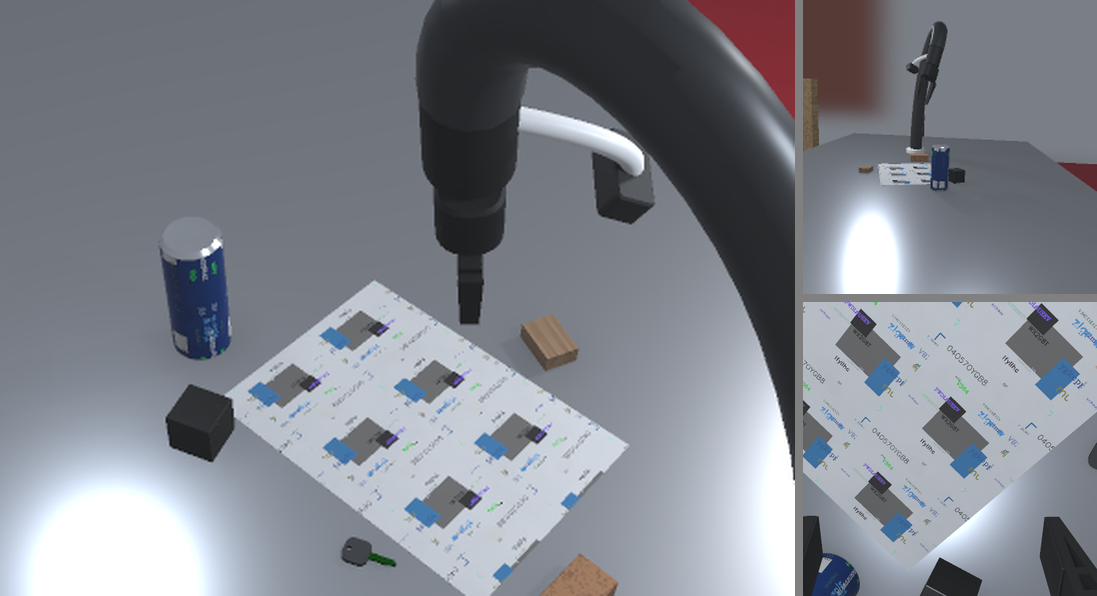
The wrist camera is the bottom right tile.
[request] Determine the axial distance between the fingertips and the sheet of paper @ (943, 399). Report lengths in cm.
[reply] Something like 25.2 cm.
